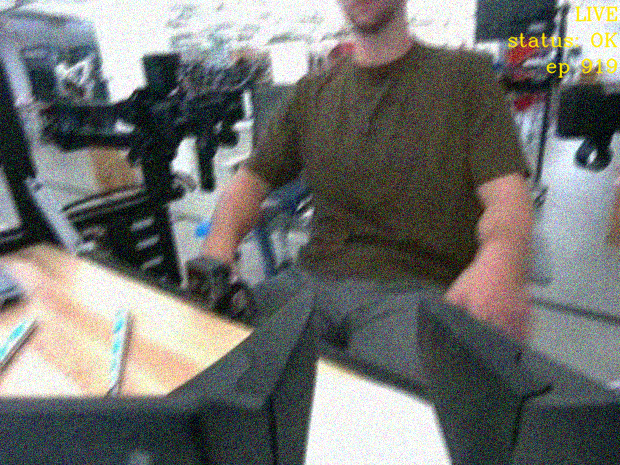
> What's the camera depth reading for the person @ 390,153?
64 cm
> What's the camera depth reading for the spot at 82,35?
389 cm
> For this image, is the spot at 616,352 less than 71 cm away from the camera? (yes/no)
no
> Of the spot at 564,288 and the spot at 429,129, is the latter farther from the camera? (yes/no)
no
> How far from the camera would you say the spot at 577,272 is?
218 cm
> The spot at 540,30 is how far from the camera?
336 cm
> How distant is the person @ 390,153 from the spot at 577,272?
205 cm
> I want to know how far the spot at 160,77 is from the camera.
80 cm
